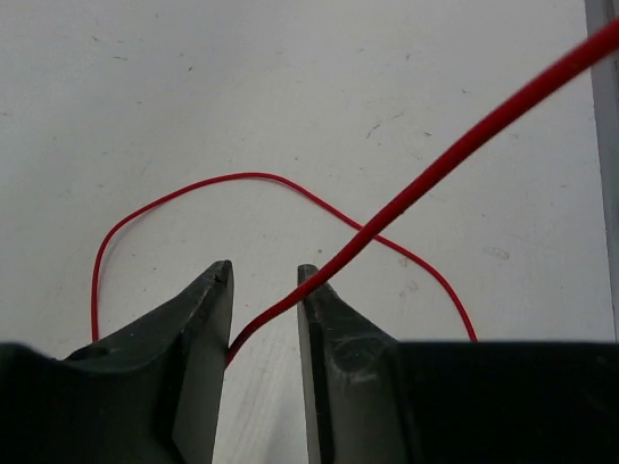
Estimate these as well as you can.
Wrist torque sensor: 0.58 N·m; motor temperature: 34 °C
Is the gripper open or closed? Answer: It's open.
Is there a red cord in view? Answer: Yes, there is.
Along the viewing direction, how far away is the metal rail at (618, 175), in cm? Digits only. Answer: 28.7
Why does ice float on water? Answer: Ice floats because it is less dense than liquid water.
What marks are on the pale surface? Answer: It has small dark scuffs and specks scattered across it.
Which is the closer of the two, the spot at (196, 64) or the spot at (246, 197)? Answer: spot at (246, 197)
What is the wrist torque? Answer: 0.58 N·m
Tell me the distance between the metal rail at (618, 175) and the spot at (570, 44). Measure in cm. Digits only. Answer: 12.6
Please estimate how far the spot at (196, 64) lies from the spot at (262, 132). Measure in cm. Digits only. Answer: 10.2
